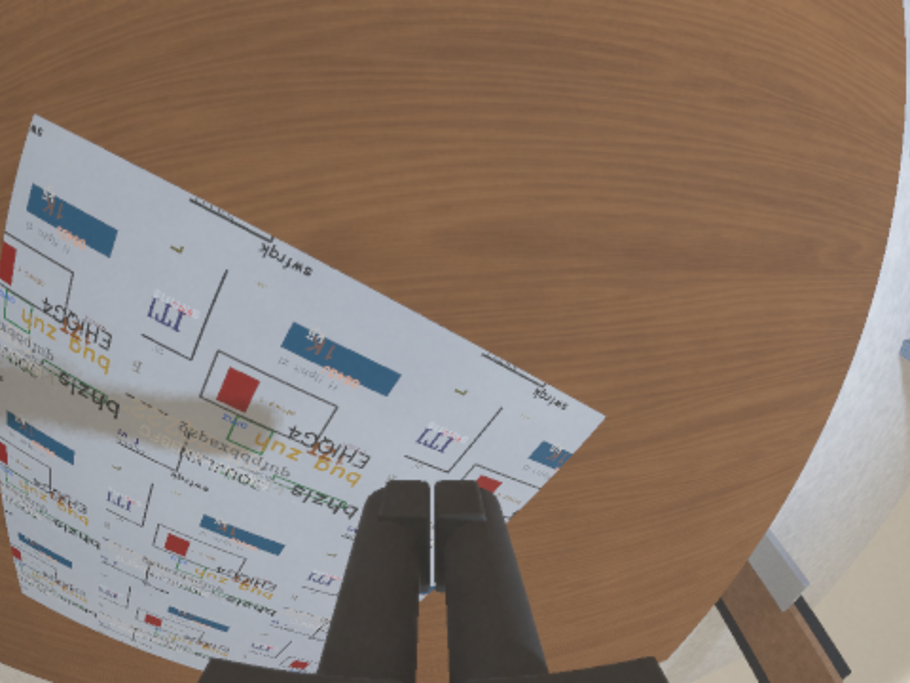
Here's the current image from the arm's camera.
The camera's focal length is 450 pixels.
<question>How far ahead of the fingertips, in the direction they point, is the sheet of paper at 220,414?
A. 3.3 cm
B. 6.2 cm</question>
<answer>A.</answer>
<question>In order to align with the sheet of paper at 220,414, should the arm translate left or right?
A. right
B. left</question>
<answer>B.</answer>
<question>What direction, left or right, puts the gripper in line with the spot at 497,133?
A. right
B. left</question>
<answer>A.</answer>
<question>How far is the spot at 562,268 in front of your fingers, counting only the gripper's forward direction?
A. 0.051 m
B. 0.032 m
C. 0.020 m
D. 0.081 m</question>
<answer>B.</answer>
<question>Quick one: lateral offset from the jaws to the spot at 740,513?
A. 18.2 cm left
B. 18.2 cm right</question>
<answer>B.</answer>
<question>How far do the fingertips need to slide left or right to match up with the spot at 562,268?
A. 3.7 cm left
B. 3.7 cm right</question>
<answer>B.</answer>
